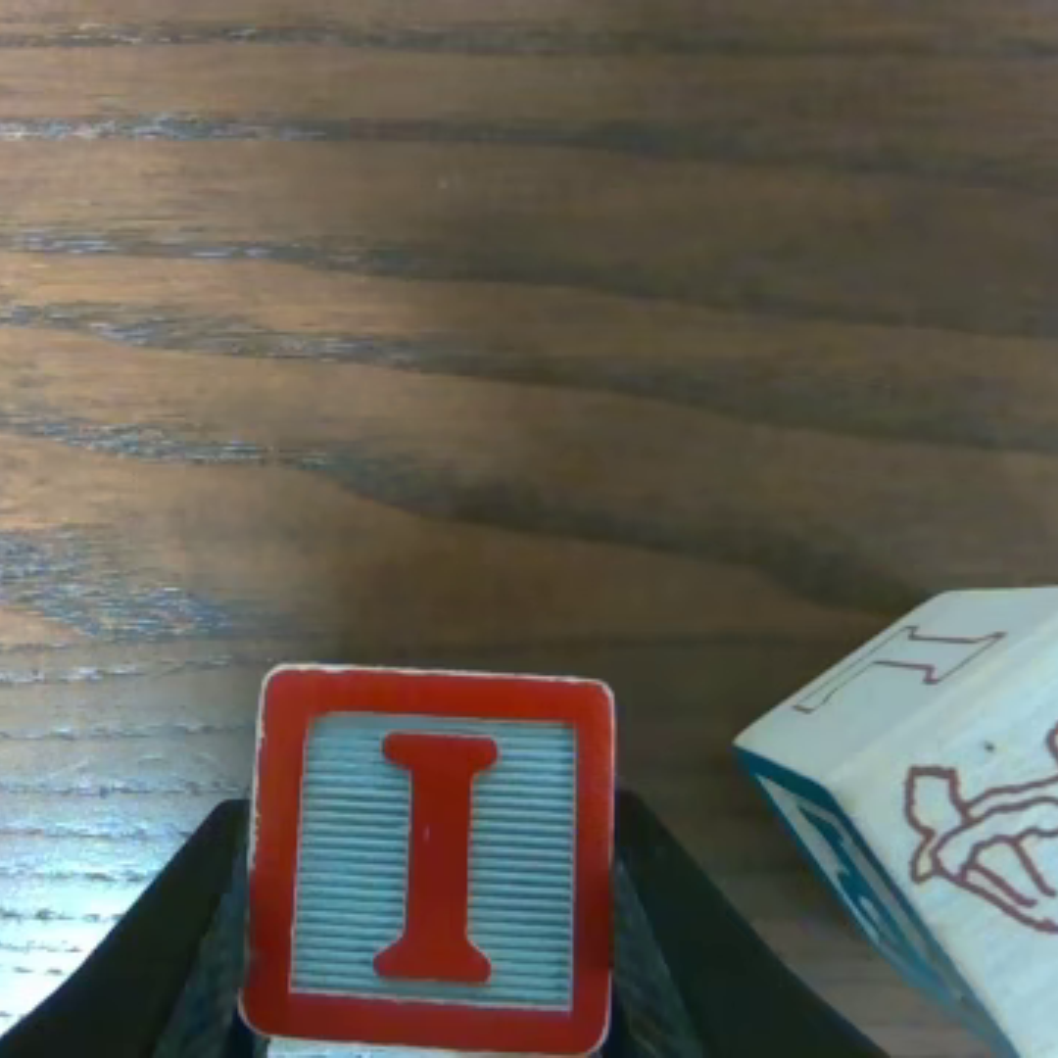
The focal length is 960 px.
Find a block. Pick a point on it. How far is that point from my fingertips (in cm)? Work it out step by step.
Where the fingertips would meet: at (409, 874), depth ≈ 9.5 cm
Block: at (436, 774), depth ≈ 7.8 cm
Ahead = object depth - fingertip depth = 7.8 - 9.5 = -1.7 cm
Right of the fingertips ≈ 0.2 cm
Down from the fingertips ≈ -1.4 cm
Total distance = √(ahead² + right² + down²) = √((-1.7)² + 0.2² + (-1.4)²) = 2.2 cm
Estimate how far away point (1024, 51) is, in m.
0.115
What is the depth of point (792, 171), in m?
0.115
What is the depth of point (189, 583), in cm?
11.3
